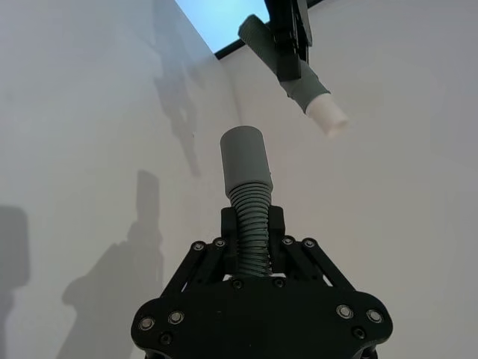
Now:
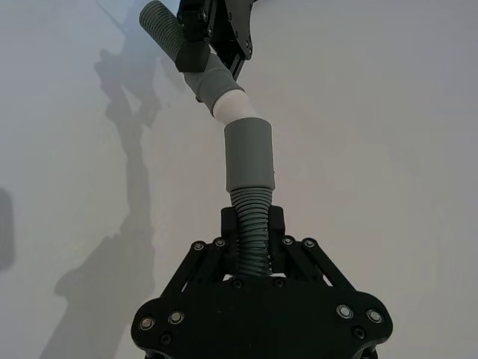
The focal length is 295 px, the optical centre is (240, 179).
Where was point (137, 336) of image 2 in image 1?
on the gripper
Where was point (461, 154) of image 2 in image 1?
out of view
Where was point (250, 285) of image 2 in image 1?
on the gripper
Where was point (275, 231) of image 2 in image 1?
on the gripper
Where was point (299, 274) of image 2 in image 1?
on the gripper
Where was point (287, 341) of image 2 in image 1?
on the gripper
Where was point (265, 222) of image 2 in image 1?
on the gripper
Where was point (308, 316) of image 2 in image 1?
on the gripper
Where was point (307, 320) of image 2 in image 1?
on the gripper
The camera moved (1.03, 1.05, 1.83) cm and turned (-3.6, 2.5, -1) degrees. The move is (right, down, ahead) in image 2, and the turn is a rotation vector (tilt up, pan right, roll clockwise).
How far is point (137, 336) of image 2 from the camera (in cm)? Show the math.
Match in image 1: it moves with the camera, so can't triangulate
Depth by eye ≈ 9.8 cm
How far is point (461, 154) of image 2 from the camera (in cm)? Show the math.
Match in image 1: out of view, so can't triangulate
Depth by eye ≈ 43.9 cm
